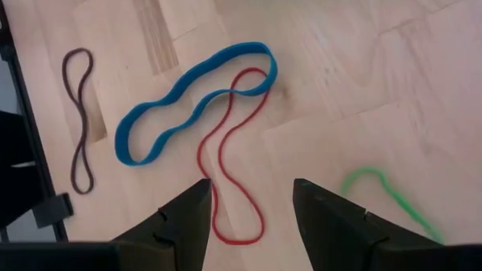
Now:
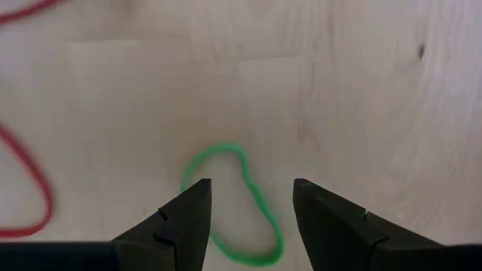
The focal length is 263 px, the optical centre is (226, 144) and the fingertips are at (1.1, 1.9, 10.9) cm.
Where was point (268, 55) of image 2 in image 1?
[379, 105]
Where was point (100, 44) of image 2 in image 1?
[279, 129]
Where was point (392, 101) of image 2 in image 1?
out of view
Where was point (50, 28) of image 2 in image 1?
[254, 128]
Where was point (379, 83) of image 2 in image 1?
out of view
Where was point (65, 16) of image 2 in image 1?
[260, 121]
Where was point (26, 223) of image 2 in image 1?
[251, 236]
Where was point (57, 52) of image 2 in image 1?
[259, 139]
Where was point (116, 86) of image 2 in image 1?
[291, 148]
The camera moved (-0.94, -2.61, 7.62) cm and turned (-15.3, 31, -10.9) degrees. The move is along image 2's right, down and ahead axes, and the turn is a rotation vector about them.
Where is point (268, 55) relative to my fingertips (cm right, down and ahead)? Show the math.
Same point in image 1: (379, 105)
Lens distortion: small
Corrected for the turn = (379, 105) rotated by (15.3, -31, 10.9) degrees = (237, 54)
Shift in x = 237 - 268 = -31 px
Pixels from centre = 237 - 226 = 11 px
Depth = (focal length · move right - pixels from centre · move ahead) / shift = (263 · (-0.94) - 11 · 7.62) / (-31) = (-247.22 - 83.82) / (-31) = -331.04 / (-31) = 10.7 cm
Right of the camera = (x - centre x) · depth / focal length = (268 - 226) · 10.7 / 263 = 1.7 cm
Down from the camera = (y - centre y) · depth / focal length = (55 - 144) · 10.7 / 263 = -3.6 cm
From the fingertips = (right, down, depth) - fingertips = (1.7, -3.6, 10.7) - (1.1, 1.9, 10.9) = (0.6, -5.5, -0.2) cm
Would closing now pinch that exact spot? no
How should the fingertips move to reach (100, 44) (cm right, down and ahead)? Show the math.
Same point in image 1: (279, 129)
Lens distortion: small
Corrected for the turn = (279, 129) rotated by (15.3, -31, 10.9) degrees = (141, 49)
Shift in x = 141 - 100 = 41 px
Pixels from centre = 141 - 226 = -85 px
Depth = (focal length · move right - pixels from centre · move ahead) / shift = (263 · (-0.94) - (-85) · 7.62) / 41 = (-247.22 - (-647.7)) / 41 = 400.48 / 41 = 9.8 cm
Right of the camera = (x - centre x) · depth / focal length = (100 - 226) · 9.8 / 263 = -4.7 cm
Down from the camera = (y - centre y) · depth / focal length = (44 - 144) · 9.8 / 263 = -3.7 cm
From the fingertips = (right, down, depth) - fingertips = (-4.7, -3.7, 9.8) - (1.1, 1.9, 10.9) = (-5.8, -5.6, -1.1) cm
Would closing now pinch that exact spot? no
